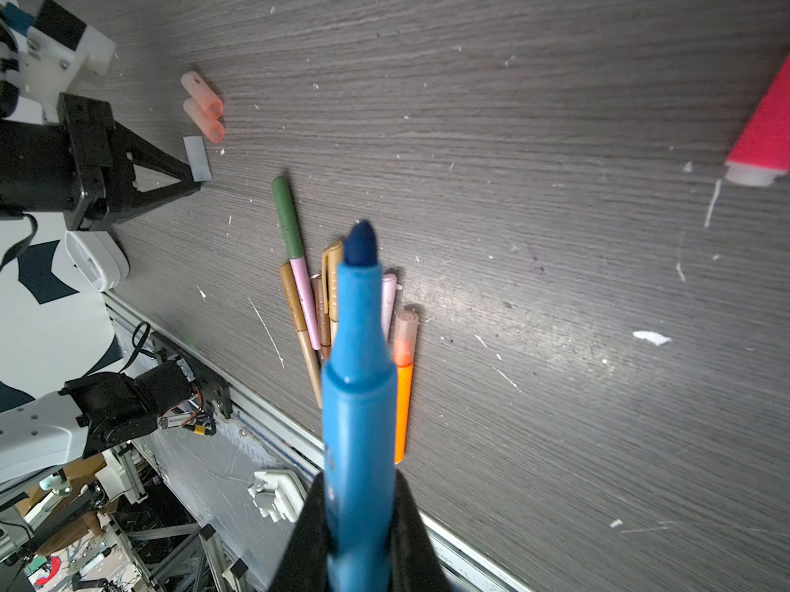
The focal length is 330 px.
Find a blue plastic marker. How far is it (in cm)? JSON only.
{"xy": [357, 486], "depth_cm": 6.3}
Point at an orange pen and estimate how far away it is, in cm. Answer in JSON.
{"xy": [407, 319], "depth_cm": 22.1}
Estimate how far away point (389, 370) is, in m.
0.061
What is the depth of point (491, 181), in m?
0.171
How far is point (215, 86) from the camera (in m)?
0.267
